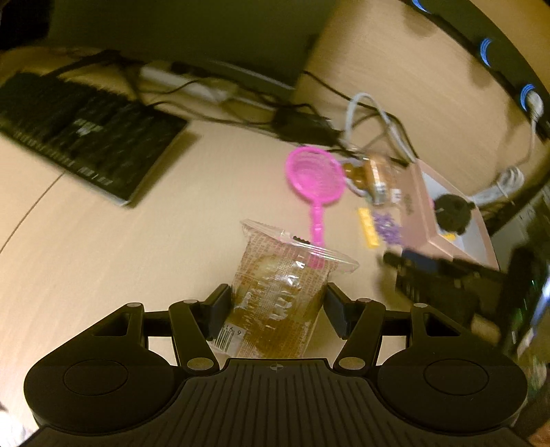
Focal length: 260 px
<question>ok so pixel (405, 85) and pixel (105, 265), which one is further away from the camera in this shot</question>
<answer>Pixel (405, 85) sits farther back.</answer>
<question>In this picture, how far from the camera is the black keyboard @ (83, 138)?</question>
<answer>About 21.8 centimeters from the camera.</answer>
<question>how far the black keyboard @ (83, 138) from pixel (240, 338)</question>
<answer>Close to 27.0 centimeters.</answer>
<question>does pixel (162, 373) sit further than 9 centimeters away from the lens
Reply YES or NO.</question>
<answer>NO</answer>
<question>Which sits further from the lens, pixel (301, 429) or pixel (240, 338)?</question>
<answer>The more distant is pixel (240, 338).</answer>
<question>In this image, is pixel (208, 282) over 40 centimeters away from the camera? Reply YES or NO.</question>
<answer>NO</answer>
